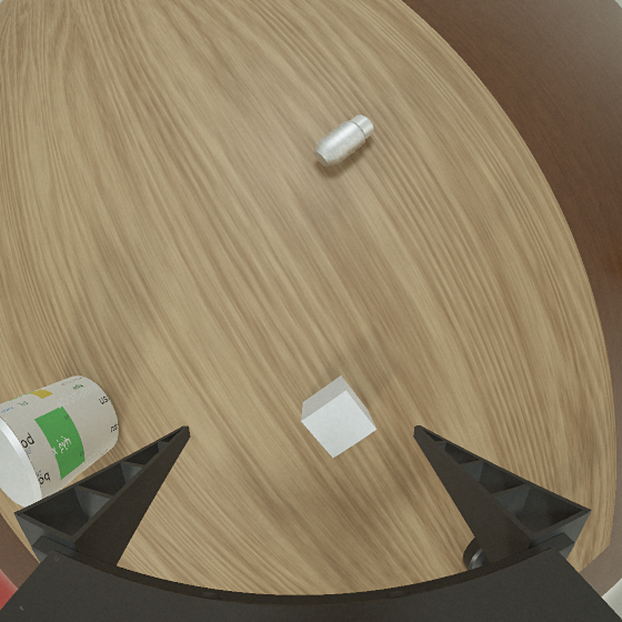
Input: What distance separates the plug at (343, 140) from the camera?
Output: around 18 cm
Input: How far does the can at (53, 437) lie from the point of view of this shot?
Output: around 14 cm
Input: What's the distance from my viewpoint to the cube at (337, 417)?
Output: around 18 cm
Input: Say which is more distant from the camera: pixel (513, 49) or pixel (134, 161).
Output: pixel (513, 49)
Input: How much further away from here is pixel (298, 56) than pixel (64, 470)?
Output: around 6 cm
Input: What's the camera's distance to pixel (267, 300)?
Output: around 21 cm
